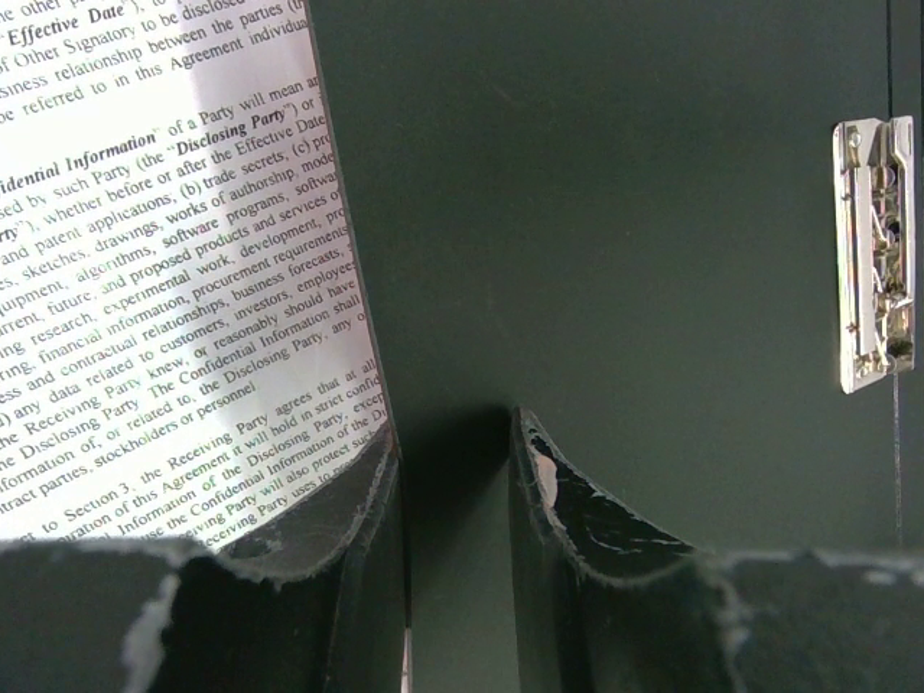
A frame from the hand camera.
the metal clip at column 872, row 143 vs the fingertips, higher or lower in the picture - Higher.
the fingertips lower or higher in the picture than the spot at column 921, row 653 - Higher.
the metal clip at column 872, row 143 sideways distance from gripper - Right 149 millimetres.
